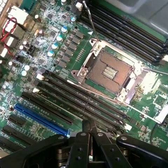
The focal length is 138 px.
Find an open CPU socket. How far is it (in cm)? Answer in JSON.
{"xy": [108, 72], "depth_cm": 21.3}
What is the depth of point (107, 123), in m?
0.21
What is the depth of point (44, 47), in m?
0.21
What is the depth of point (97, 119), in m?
0.21
